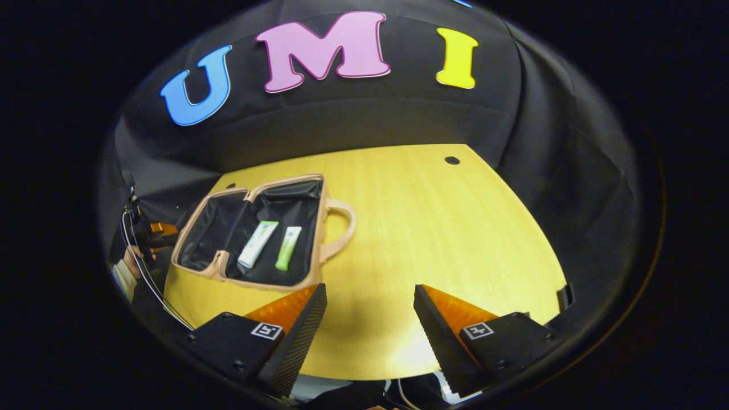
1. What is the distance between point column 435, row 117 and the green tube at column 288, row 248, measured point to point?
About 64.1 cm.
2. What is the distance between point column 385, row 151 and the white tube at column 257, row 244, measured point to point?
About 55.1 cm.
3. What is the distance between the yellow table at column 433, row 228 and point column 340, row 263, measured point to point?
About 21.7 cm.
